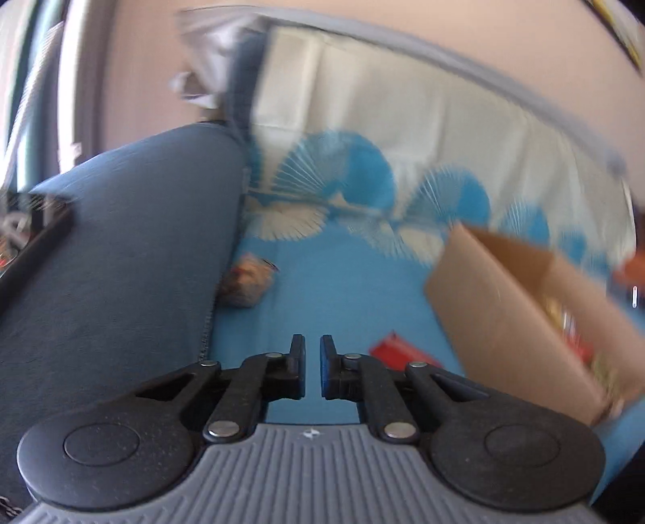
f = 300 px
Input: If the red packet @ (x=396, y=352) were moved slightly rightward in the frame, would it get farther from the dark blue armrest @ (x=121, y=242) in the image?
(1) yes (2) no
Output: (1)
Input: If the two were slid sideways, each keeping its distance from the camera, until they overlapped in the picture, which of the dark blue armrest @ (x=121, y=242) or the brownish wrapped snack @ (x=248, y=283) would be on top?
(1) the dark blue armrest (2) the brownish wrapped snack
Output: (1)
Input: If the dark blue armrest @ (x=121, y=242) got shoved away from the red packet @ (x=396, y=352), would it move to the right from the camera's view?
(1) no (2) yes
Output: (1)
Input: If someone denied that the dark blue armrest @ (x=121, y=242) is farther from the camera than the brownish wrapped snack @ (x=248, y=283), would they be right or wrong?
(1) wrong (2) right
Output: (2)
